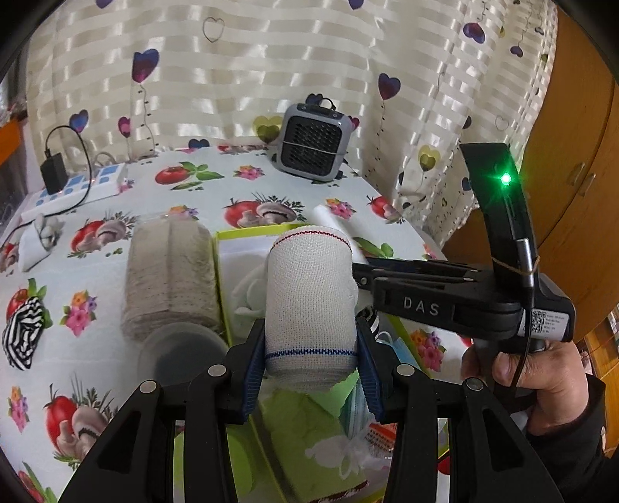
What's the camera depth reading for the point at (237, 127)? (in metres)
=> 0.439 m
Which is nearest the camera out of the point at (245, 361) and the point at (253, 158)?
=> the point at (245, 361)
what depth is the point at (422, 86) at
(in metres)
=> 0.371 m
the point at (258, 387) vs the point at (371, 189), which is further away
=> the point at (371, 189)
